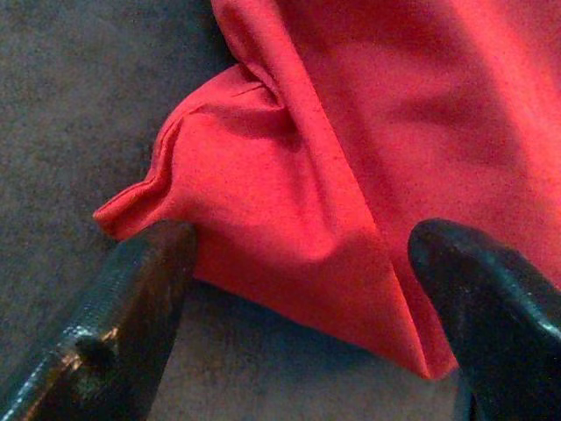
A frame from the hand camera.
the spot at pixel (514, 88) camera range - 4 inches.
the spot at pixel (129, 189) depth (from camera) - 4 inches.
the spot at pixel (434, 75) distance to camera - 4 inches.
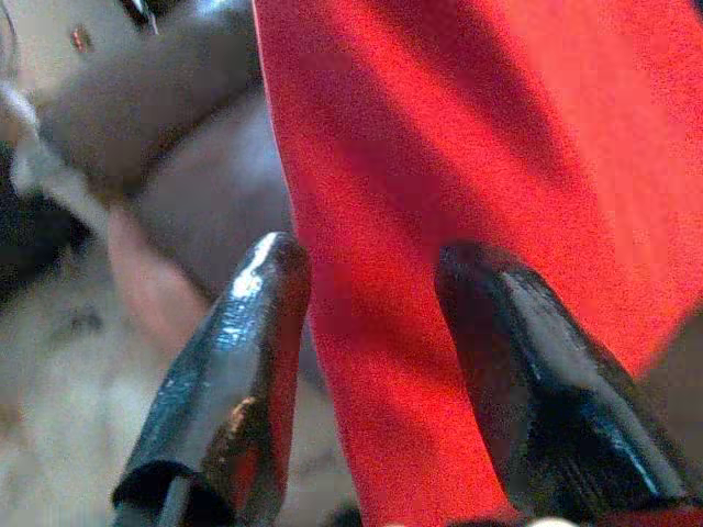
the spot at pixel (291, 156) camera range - 5 inches.
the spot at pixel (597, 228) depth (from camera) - 4 inches.
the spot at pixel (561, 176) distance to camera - 4 inches.
